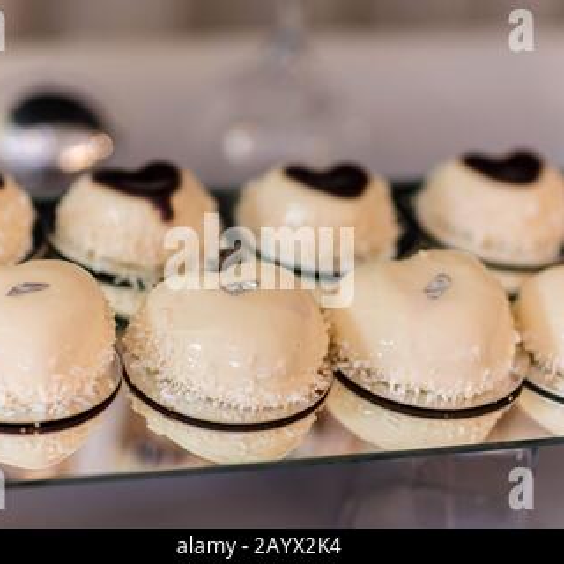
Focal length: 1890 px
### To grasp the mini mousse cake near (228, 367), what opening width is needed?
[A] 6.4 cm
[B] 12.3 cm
A

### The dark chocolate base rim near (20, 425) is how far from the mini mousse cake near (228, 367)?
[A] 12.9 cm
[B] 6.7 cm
B

